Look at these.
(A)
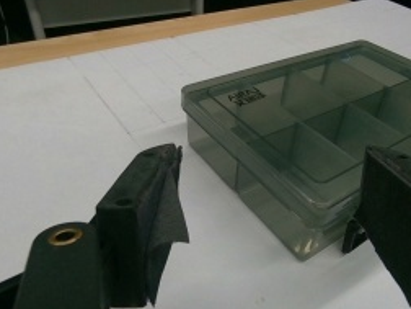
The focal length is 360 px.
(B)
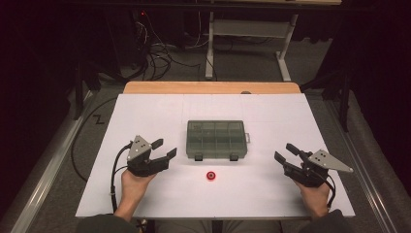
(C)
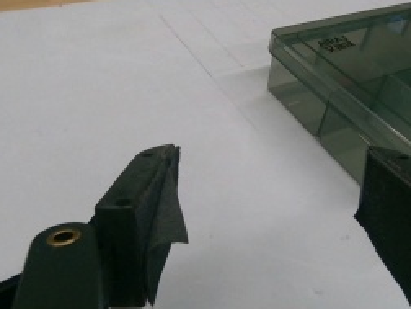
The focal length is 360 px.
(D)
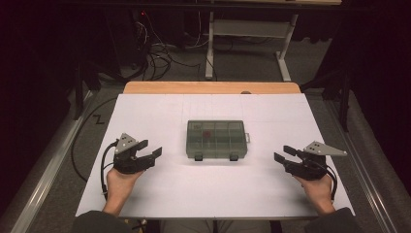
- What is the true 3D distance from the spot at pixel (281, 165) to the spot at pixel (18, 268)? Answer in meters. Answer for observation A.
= 0.145
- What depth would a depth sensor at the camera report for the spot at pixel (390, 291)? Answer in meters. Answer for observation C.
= 0.164
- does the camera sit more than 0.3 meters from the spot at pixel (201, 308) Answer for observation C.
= nope
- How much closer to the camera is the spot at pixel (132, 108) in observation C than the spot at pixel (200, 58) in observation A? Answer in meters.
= 0.139
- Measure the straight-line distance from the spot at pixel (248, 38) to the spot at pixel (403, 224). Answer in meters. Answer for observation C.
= 0.275
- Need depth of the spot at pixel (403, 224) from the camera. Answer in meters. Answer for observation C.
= 0.077
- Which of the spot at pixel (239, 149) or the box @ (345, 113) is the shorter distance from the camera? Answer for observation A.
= spot at pixel (239, 149)
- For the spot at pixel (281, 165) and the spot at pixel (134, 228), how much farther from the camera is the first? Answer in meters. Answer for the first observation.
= 0.110
